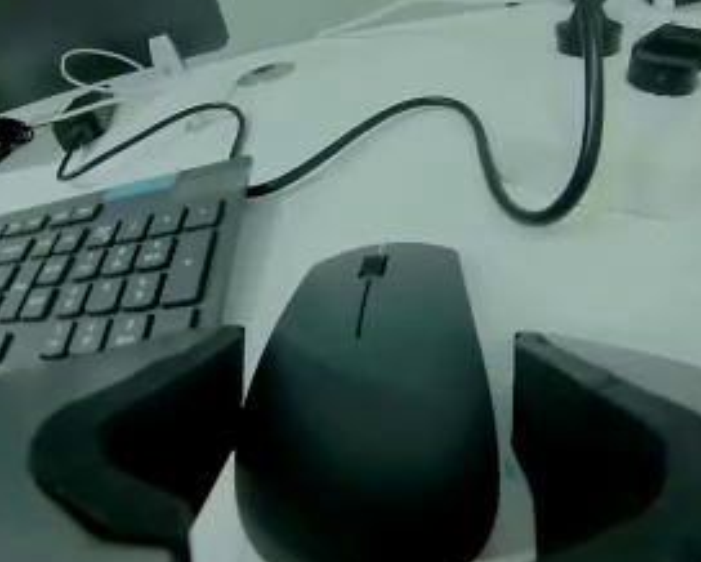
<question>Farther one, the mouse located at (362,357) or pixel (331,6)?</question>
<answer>Pixel (331,6).</answer>
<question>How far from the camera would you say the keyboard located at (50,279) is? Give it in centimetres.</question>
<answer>16.6 cm.</answer>
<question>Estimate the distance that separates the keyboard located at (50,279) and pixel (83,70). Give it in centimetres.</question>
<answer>52.7 cm.</answer>
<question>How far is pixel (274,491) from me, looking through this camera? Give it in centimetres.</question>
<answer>9.2 cm.</answer>
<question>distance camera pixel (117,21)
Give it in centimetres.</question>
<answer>42.2 cm.</answer>
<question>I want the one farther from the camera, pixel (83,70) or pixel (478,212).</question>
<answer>Pixel (83,70).</answer>
